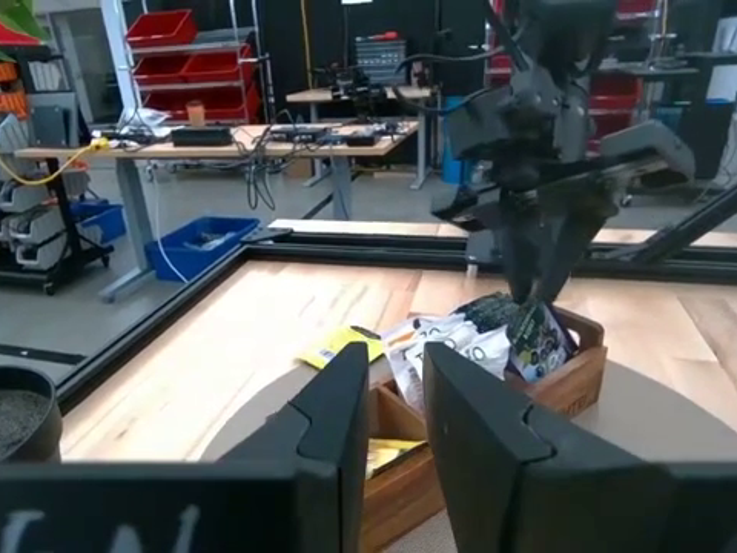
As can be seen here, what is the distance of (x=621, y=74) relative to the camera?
3787 mm

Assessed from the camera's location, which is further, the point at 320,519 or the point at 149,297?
the point at 149,297

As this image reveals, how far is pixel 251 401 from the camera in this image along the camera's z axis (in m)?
0.407

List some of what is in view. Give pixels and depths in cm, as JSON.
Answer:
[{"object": "dark packet", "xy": [542, 332], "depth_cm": 34.4}]

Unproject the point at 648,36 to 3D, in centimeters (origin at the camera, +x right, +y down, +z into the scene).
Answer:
(209.7, -180.1, 377.5)

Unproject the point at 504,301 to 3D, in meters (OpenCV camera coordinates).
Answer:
(0.098, 0.018, 0.365)

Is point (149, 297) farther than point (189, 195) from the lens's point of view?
No

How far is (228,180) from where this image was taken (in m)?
4.319

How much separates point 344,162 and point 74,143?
1.284m

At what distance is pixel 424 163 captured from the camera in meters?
4.125

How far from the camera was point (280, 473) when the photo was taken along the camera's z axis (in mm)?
34

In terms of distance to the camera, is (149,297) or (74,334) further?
(149,297)

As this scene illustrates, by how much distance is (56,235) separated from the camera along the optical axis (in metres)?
2.669

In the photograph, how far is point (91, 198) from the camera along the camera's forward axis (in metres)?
3.188

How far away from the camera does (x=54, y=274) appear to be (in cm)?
266.0

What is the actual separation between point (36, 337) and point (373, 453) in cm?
252.4

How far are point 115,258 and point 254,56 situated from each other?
2374 millimetres

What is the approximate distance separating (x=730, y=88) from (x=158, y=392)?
4.524m
